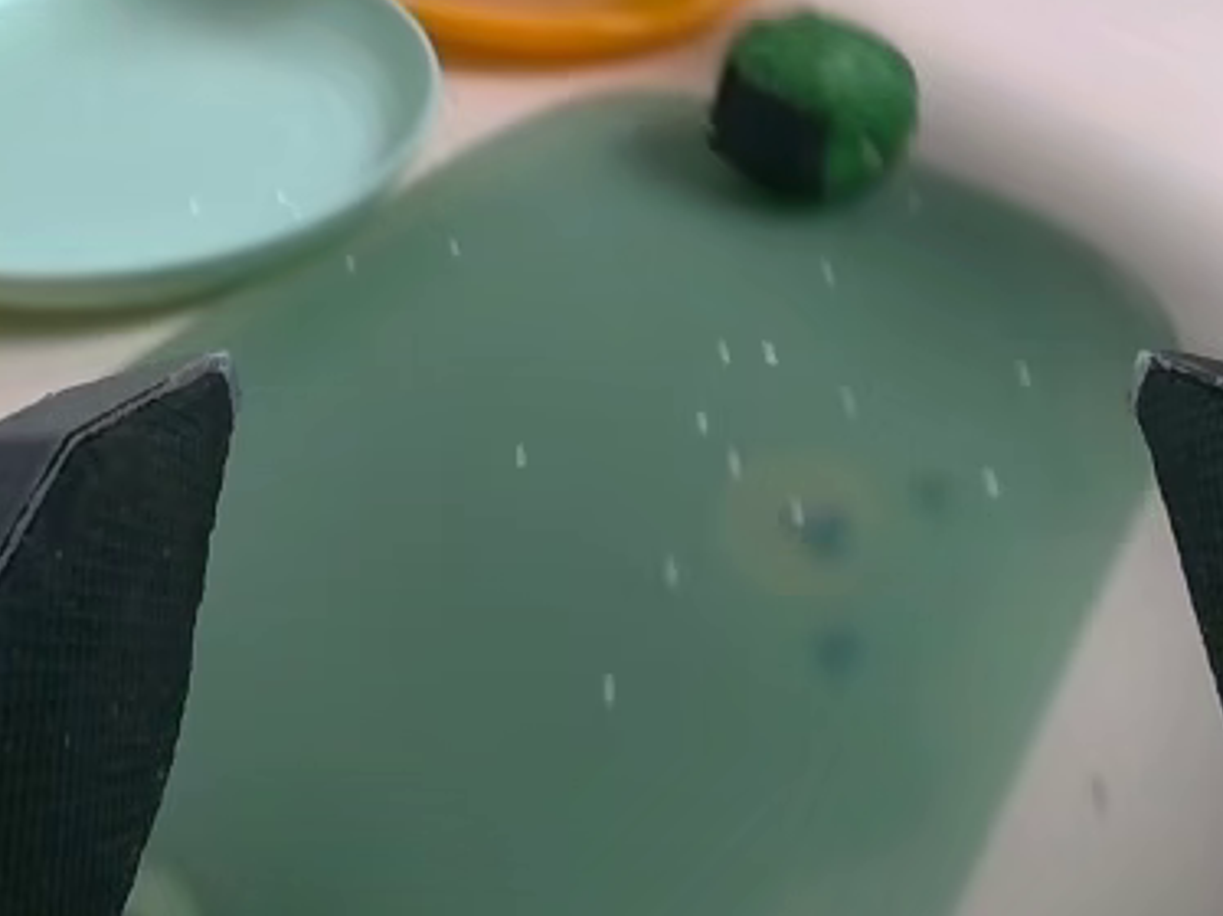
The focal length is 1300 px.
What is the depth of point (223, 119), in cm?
38.8
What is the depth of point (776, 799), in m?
0.23
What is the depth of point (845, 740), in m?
0.24
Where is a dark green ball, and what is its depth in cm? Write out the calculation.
Pixel: (812, 99)
Opposite edges: (719, 77), (909, 140)
Apparent size = sqrt((909 - 719)**2 + (140 - 77)**2) = 200 px
Actual size ~ 5.6 cm
Distance = focal length * actual size / apparent size = 1300 * 5.6 / 200 = 36.4 cm
